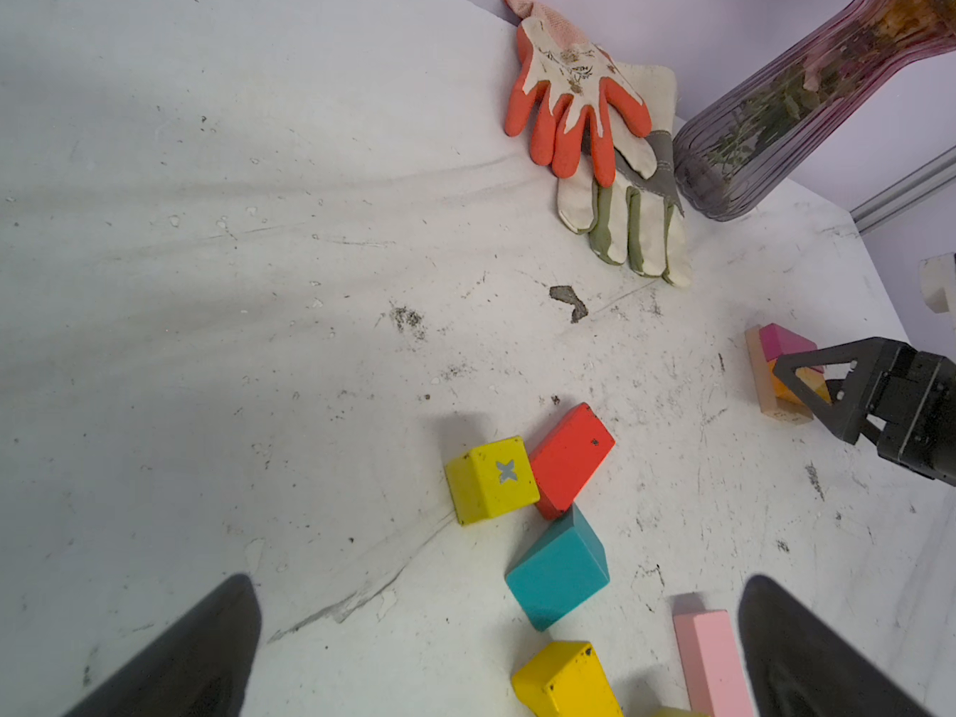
width of the yellow cube seen at [490, 475]? Give it in millimeters. Answer in a sentence.
The estimated width of the yellow cube seen at [490, 475] is 39 mm.

Depth to the yellow block seen at [561, 686], please. Give it in millimeters. Answer in a sentence.
Judging by eye, the yellow block seen at [561, 686] is 193 mm from the camera.

What distance separates the yellow cube seen at [490, 475] from the camera? Give it in millimeters. Answer in a sentence.
Seen from the camera, the yellow cube seen at [490, 475] lies at a depth of 215 mm.

Estimate the distance between the camera and the pink block seen at [713, 668]. Give it in millimeters. Answer in a sentence.
The camera sees the pink block seen at [713, 668] at a depth of 252 mm.

